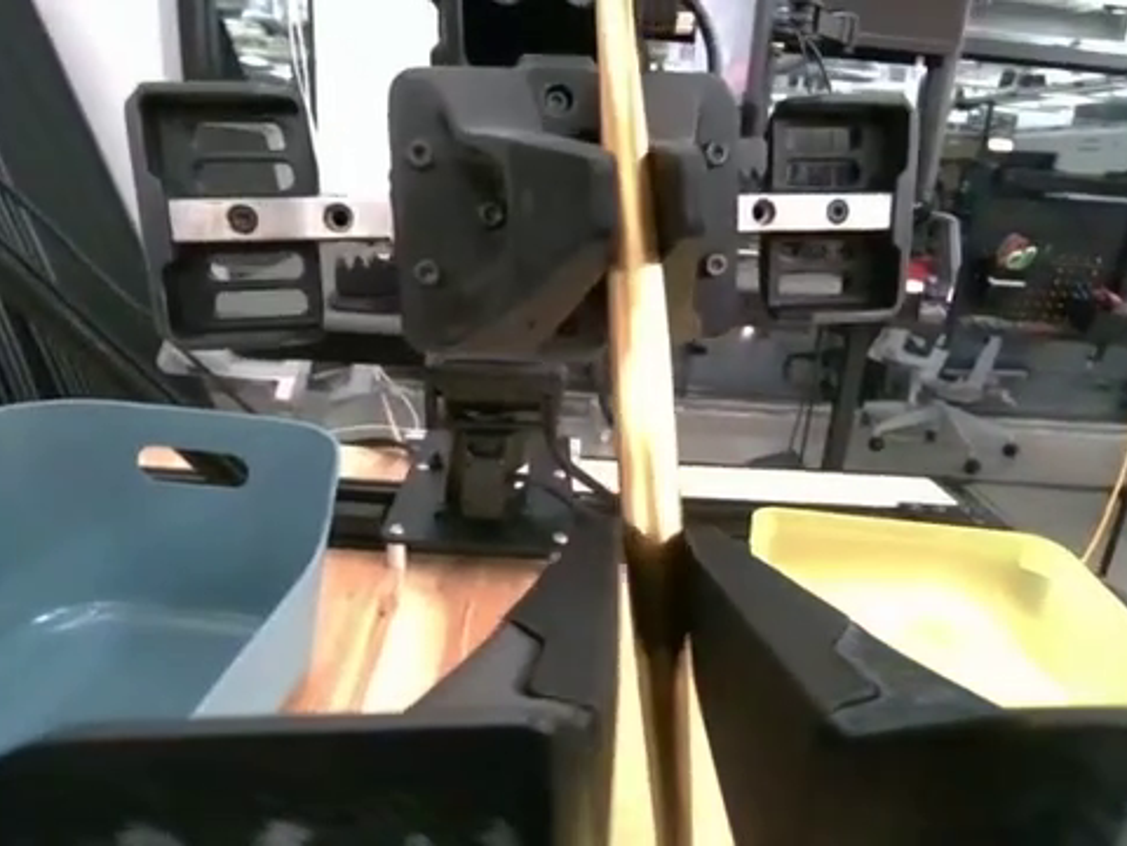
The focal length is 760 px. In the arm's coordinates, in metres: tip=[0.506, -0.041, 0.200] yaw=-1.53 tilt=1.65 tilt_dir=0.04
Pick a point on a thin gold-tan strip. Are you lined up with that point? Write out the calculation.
Thin gold-tan strip: at (628, 306)
Spot straight below the gripper: (667, 551)
Gap right in the image ≈ -0.009 m
Gap up in the image ≈ 0.014 m
Image right, in the arm's axes = (cos(yaw), sin(yaw)) = (cos(-1.53), sin(-1.53)) = (0.041, -0.999)
Image up, in the arm's axes = (-sin(yaw), cos(yaw)) = (0.999, 0.041)
Move = gap right × image right + gap up × image up = -0.009 × (0.041, -0.999) + 0.014 × (0.999, 0.041) = (0.014, 0.010) m
New position = tip + move = (0.506, -0.041) + (0.014, 0.010) = (0.520, -0.031) m
Length of the move = √(0.014² + 0.010²) = 0.017 m
Lined up (within 0.02 m)? 0.017 < 0.02, so yes
